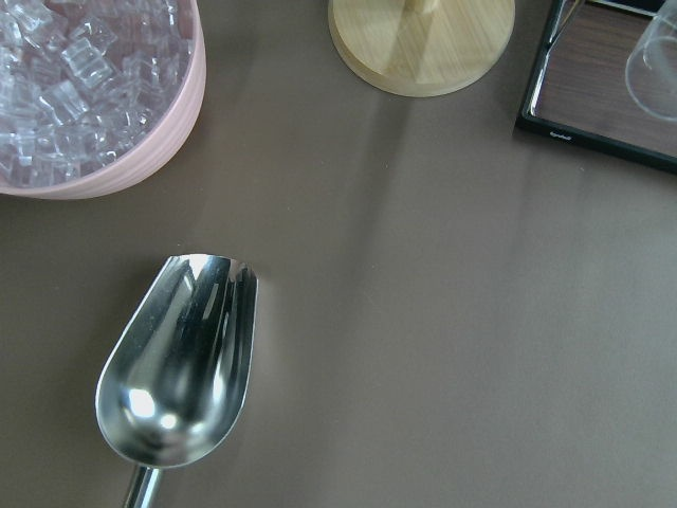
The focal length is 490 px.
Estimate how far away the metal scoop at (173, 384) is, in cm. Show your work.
Physical span: about 14.7 cm
Opposite edges: (135, 462), (235, 262)
Span in the image = sqrt((235 - 135)^2 + (462 - 262)^2) = 224 px
Depth = focal length * physical span / span in the image = 490 * 14.7 / 224 = 32.2 cm
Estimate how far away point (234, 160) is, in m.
0.39
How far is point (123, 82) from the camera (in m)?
0.35
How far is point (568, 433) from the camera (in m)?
0.34
